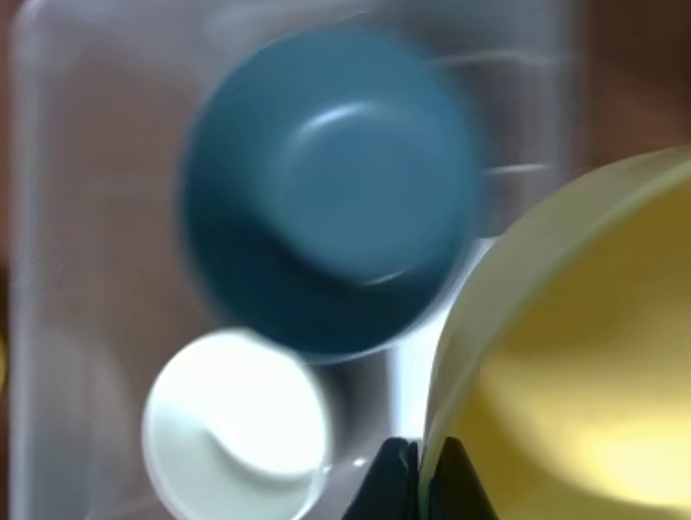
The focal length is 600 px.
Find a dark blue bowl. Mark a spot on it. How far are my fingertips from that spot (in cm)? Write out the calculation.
Where the fingertips would meet: pixel (414, 488), depth ≈ 9.5 cm
Dark blue bowl: pixel (333, 198), depth ≈ 36.5 cm
Ahead = object depth - fingertip depth = 36.5 - 9.5 = 27.0 cm
Right of the fingertips ≈ -5.0 cm
Down from the fingertips ≈ -7.7 cm
Straight-line distance = √(ahead² + right² + down²) = √(27.0² + (-5.0)² + (-7.7)²) = 28.5 cm
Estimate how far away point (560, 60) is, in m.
0.361
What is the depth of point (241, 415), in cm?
38.6
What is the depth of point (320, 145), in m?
0.360
